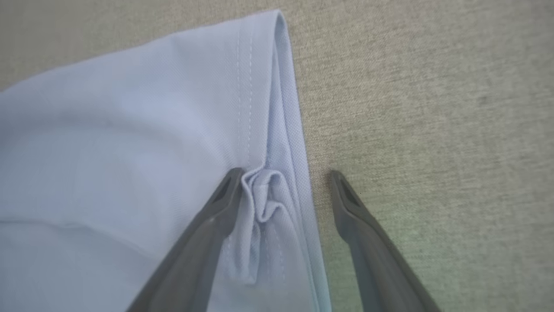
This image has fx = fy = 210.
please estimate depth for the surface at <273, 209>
about 9.8cm
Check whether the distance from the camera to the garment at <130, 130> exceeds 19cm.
no
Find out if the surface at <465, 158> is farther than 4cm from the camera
yes
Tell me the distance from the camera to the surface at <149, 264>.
about 11.8cm
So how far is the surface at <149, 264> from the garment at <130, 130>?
about 7.6cm
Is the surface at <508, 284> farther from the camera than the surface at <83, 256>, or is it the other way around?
the surface at <83, 256>
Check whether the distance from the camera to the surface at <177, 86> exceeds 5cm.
yes
